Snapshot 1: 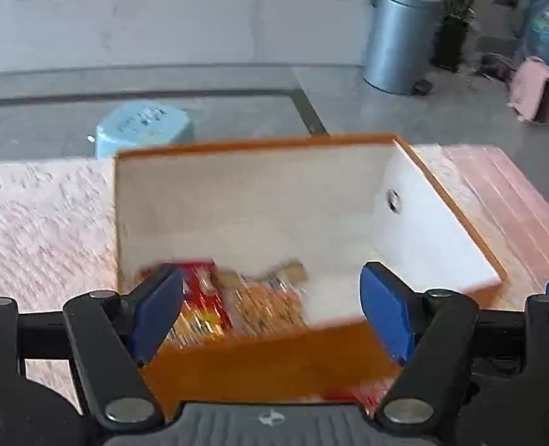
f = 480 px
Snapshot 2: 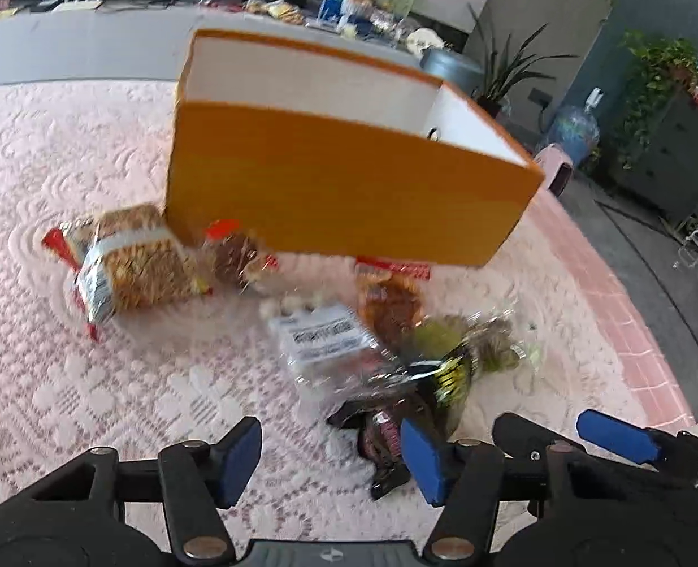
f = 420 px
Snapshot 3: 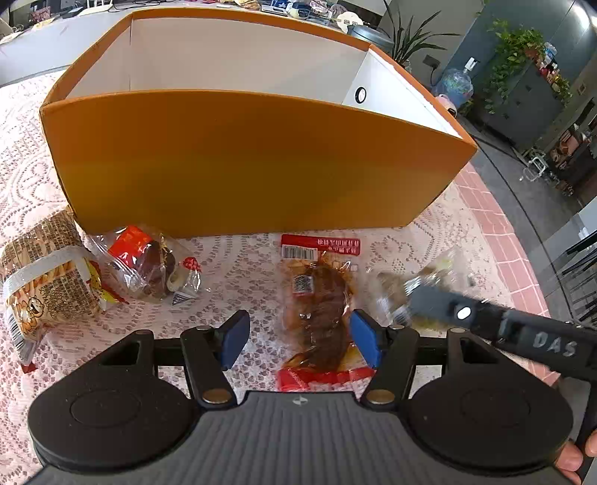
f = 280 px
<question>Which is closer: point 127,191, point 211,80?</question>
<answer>point 127,191</answer>
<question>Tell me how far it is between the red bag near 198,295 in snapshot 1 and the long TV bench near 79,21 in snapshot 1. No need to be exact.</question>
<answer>57 inches</answer>
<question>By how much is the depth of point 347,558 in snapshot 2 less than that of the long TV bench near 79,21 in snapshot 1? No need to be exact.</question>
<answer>55 inches</answer>
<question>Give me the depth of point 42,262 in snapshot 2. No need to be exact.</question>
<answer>9 inches</answer>
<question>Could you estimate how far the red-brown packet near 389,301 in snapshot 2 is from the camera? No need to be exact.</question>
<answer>12 inches</answer>
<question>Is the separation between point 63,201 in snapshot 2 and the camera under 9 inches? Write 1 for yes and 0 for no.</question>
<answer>0</answer>
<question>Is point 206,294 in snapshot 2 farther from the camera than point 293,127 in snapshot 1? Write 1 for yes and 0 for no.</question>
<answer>0</answer>
